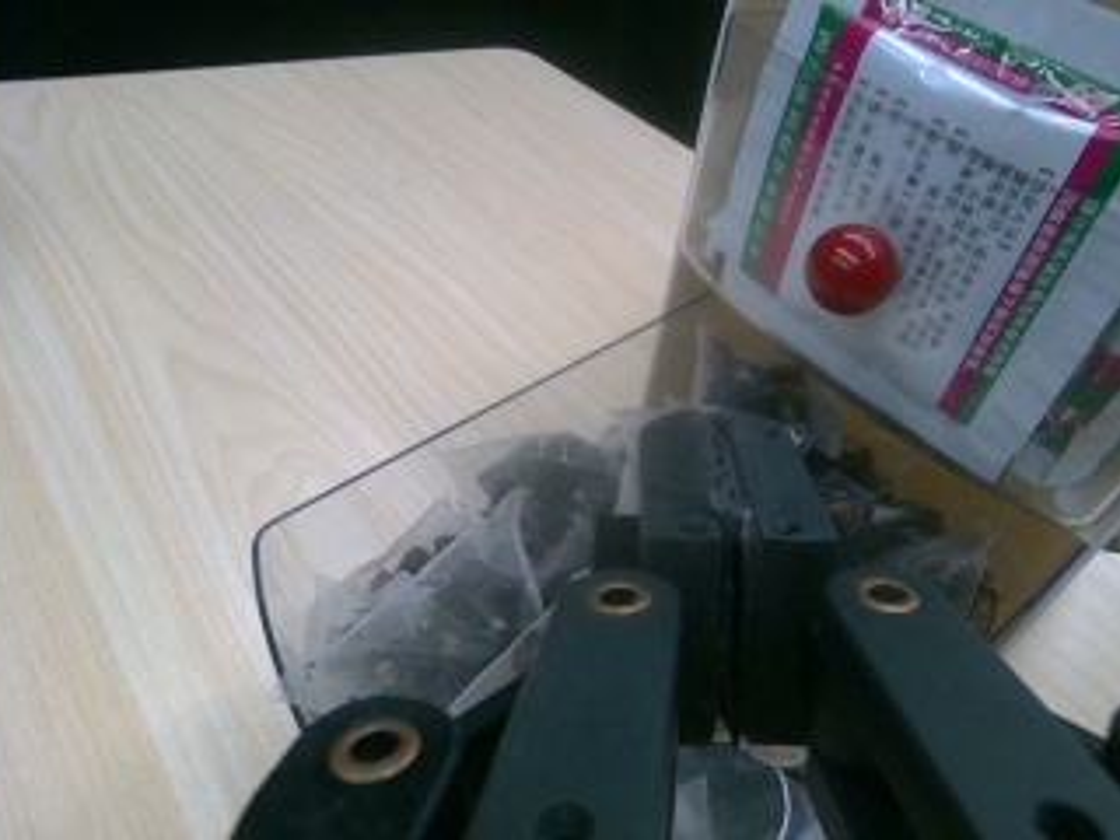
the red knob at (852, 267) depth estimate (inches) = 5.6
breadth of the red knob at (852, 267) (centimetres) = 1.7
